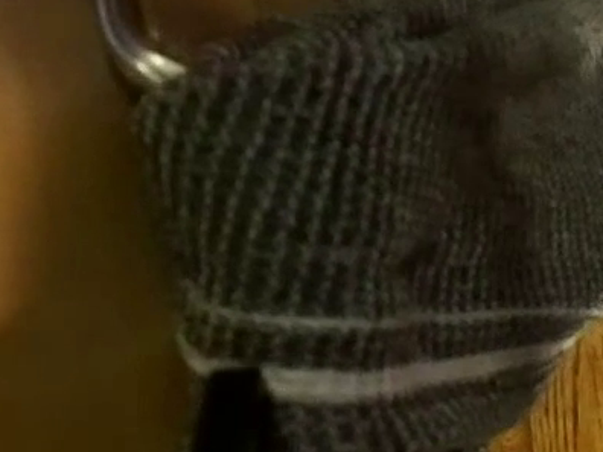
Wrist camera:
Operator: At what distance from the camera does the spot at (26, 81) appear?
[1] 0.082 m [2] 0.165 m
Robot: 2
Operator: The spot at (55, 203) and the spot at (565, 139): how much farther off is the second one?
[1] 0.091 m [2] 0.044 m
Robot: 1
Operator: What distance is the spot at (352, 125) from the camera at?
[1] 0.177 m [2] 0.254 m [3] 0.124 m
Robot: 1
Operator: Tell me how far into the scene the spot at (344, 108) sits, measured from the camera.
[1] 0.303 m [2] 0.177 m [3] 0.061 m [4] 0.103 m
Robot: 2
Operator: what depth is the spot at (67, 408) at
[1] 0.470 m [2] 0.166 m [3] 0.279 m
Robot: 2
